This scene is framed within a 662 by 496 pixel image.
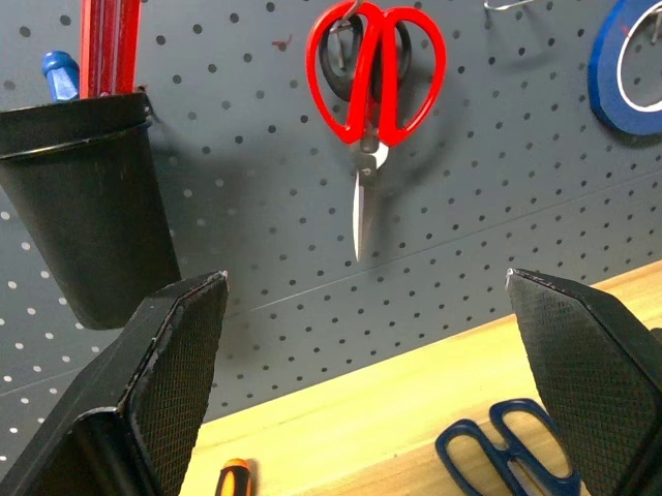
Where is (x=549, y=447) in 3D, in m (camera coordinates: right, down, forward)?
(0.157, 0.137, 0.284)

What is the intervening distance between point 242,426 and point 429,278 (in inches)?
8.58

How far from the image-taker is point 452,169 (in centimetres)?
32.2

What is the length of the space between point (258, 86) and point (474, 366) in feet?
0.954

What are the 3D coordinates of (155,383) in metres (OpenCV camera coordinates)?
(-0.027, 0.021, 0.065)

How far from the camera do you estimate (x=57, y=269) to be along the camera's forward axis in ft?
0.739

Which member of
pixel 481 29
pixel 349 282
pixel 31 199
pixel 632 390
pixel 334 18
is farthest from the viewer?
pixel 349 282

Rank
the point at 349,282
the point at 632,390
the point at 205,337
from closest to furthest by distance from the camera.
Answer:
the point at 632,390, the point at 205,337, the point at 349,282

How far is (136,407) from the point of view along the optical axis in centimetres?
6.0

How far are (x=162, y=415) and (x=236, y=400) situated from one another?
343 mm

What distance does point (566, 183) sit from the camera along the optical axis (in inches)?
13.55

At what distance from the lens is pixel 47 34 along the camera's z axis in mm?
249

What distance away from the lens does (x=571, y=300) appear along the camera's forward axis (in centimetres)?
7.8

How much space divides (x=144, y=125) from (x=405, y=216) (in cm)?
20.1

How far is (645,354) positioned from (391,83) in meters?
0.222

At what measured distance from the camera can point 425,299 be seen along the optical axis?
37.2 cm

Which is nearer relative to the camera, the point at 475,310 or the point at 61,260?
the point at 61,260

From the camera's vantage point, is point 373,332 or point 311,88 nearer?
point 311,88

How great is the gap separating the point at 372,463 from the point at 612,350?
0.284 meters

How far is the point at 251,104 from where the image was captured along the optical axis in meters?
0.275

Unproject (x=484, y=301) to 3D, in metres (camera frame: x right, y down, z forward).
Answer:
(0.149, 0.045, 0.383)

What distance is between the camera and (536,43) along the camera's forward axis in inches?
11.47

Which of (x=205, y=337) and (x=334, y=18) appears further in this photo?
(x=334, y=18)
